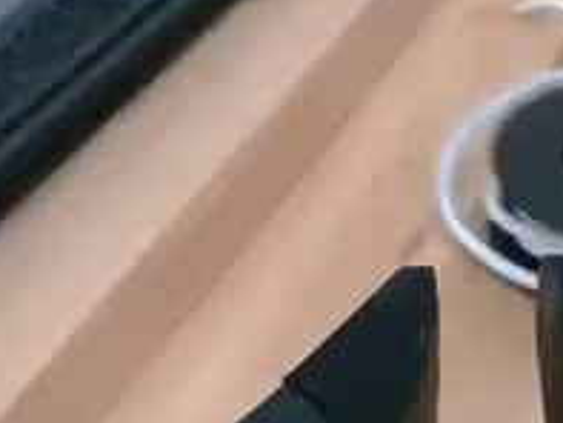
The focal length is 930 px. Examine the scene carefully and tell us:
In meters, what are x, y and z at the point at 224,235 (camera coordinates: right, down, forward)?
(-0.017, 0.007, 0.301)

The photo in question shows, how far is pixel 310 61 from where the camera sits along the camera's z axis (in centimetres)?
36.5

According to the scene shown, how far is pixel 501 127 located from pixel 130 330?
4.90 inches

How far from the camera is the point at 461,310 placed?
0.877 feet

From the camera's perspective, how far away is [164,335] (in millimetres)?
275

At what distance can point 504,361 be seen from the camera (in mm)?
253

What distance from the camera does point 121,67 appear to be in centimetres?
35.0

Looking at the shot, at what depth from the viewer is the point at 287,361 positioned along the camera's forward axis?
263 millimetres

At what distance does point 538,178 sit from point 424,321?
0.180 metres

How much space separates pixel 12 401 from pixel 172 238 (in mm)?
68

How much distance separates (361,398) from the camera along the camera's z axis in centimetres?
7.1

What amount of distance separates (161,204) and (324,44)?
0.103m

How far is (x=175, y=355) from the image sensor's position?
0.270 meters

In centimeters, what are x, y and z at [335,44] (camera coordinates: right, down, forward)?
(2.3, -6.8, 37.1)

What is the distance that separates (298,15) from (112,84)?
0.086 metres

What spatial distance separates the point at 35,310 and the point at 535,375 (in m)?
0.148

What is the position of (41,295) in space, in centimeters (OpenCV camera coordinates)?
(-7.1, 2.5, 29.2)

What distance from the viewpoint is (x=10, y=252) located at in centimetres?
30.7
